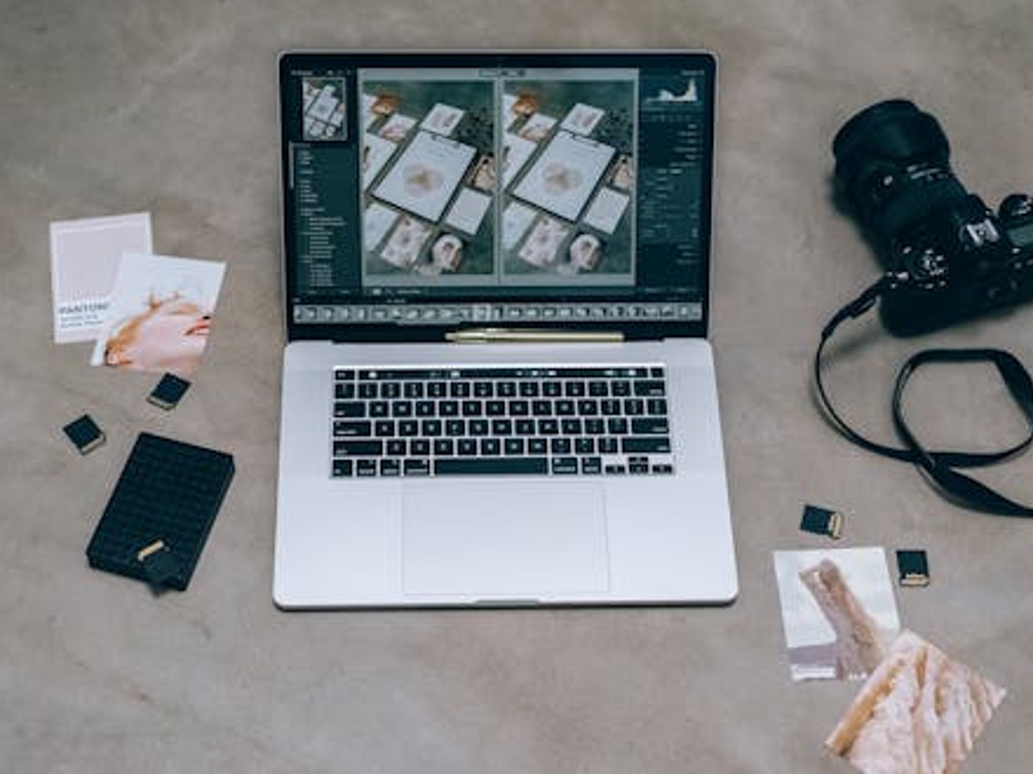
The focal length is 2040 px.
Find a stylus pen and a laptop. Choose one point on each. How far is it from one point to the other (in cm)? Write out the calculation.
Stylus pen: pixel (531, 336), depth ≈ 166.7 cm
Laptop: pixel (498, 334), depth ≈ 166.7 cm
Difference across the image ≈ 2.7 cm
Depth difference = 166.7 − 166.7 = 0.0 cm
Total distance = √(difference across the image² + depth difference²) = √(2.7² + 0.0²) = 2.7 cm
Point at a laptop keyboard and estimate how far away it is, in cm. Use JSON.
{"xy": [501, 421], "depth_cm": 163.2}
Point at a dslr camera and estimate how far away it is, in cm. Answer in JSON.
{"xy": [937, 223], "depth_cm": 169.1}
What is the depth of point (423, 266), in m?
1.652
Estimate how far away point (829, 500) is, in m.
1.639
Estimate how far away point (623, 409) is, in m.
1.638
